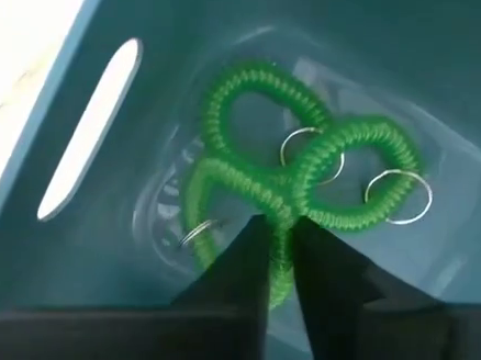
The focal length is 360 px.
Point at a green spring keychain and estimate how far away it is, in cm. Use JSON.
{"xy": [276, 189], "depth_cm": 11.4}
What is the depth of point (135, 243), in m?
0.139
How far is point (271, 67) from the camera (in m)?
0.130
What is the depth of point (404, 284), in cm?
6.5
